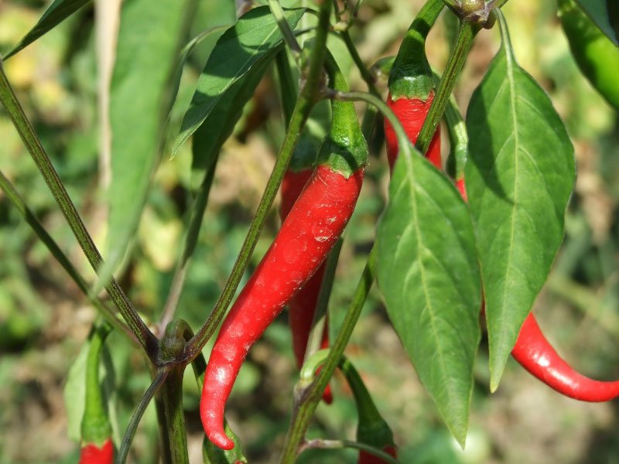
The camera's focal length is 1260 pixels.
The true width of the red chili pepper at (289,257) is 15 mm.
The longest visible dimension of the large green leaf at (514,192) is 102 mm.
Based on the photo, the length of the red chili pepper at (289,257) is estimated at 103 mm.
The distance between the camera and the red chili pepper at (289,257) comes out to 375 mm.
Relative to the camera, the large green leaf at (514,192) sits at a depth of 349 mm.
The large green leaf at (514,192) is approximately 28 mm in width.
